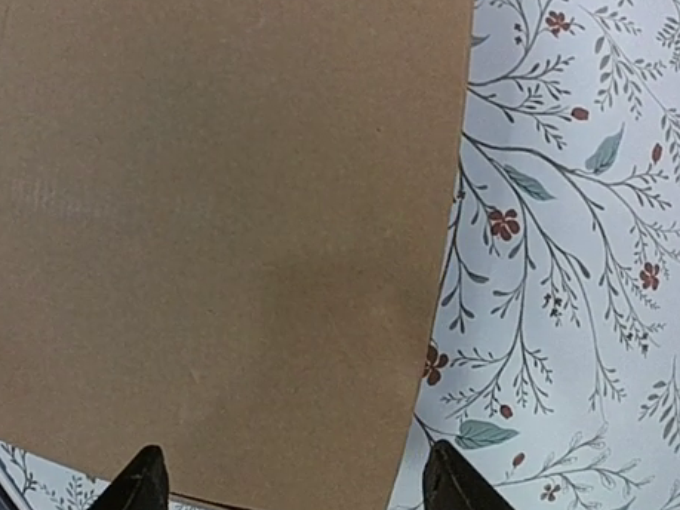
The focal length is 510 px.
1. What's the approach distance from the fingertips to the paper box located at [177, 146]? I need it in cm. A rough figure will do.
10 cm
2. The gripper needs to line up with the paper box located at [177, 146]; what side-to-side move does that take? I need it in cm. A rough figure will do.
4 cm to the left
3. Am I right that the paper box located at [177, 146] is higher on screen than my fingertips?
yes
